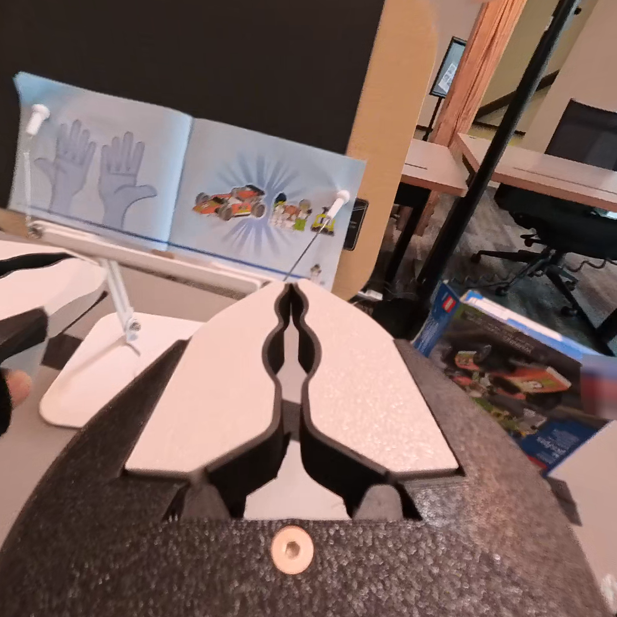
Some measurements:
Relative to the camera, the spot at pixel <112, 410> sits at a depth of 0.07 metres.
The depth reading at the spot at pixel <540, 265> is 2.18 metres.
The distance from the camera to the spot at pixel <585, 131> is 2.04 metres.
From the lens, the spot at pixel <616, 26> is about 3.85 metres away.
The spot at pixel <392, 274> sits 1.98 metres from the camera.
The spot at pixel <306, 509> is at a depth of 0.31 metres.
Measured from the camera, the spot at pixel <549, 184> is 1.34 metres away.
